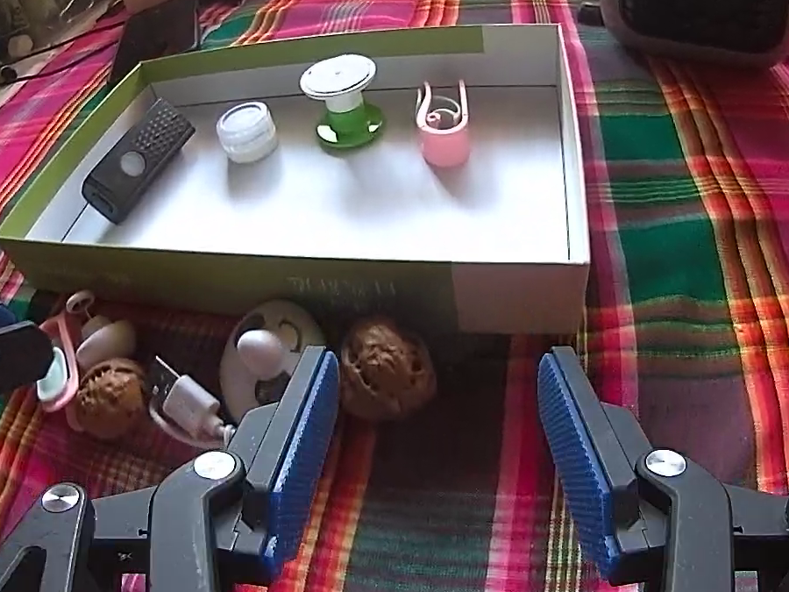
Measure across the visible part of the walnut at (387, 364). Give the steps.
Real size ≈ 2.8 cm
Edges: (386, 318), (390, 421)
Apparent size = √((390 - 386)² + (421 - 318)²) = 103 px
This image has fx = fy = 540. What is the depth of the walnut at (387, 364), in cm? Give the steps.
Depth = focal length × real size / apparent size = 540 × 2.8 / 103 = 14.7 cm
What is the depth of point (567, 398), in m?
0.10
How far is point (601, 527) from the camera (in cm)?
7.0
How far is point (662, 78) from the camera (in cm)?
26.2
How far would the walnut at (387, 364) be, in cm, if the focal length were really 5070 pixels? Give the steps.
Depth = focal length × real size / apparent size = 5070 × 2.8 / 103 = 137.8 cm
